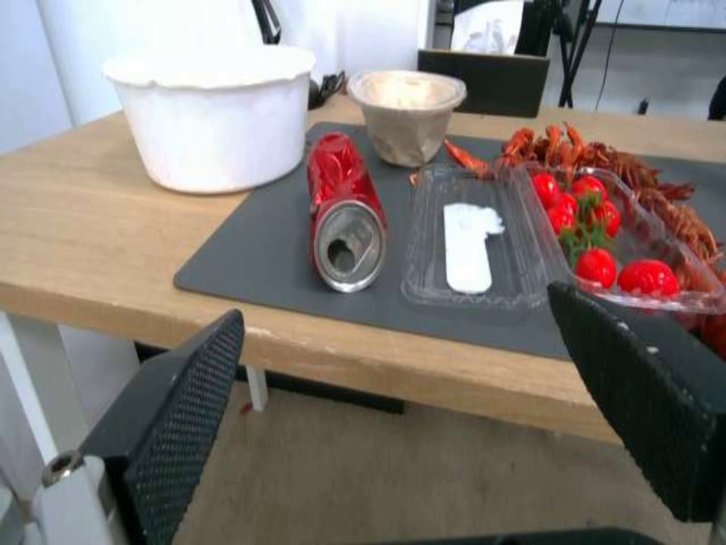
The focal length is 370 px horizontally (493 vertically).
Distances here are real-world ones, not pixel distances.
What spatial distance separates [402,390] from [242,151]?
0.854ft

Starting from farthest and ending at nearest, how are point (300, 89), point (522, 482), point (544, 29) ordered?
point (544, 29) → point (522, 482) → point (300, 89)

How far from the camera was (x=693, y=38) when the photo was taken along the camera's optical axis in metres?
2.124

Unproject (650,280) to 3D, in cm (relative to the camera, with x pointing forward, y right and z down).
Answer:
(24.9, 19.9, 0.3)

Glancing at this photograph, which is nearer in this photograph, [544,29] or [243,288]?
[243,288]

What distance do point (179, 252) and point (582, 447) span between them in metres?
1.220

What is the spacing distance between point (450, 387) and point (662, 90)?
2874mm

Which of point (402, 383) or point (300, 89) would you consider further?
point (300, 89)

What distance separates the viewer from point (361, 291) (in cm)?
28.4

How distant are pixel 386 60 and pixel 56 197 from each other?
22.87 inches

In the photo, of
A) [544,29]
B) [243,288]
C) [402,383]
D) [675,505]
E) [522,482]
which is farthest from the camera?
[544,29]

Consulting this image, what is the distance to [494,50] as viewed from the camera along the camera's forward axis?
0.678 meters

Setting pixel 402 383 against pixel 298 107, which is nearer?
pixel 402 383

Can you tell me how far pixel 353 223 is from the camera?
26.6cm

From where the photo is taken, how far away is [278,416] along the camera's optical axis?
115.5cm

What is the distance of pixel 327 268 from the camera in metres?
0.274

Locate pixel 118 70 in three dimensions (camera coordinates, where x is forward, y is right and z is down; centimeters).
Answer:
(39.5, -26.1, -16.5)

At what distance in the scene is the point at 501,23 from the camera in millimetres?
666

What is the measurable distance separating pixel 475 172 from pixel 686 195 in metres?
0.211

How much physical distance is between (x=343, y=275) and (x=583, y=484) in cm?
108.0

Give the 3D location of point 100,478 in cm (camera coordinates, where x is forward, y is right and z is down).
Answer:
(6.6, -4.7, 2.8)

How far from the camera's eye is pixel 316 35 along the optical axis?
30.64 inches

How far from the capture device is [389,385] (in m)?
0.237
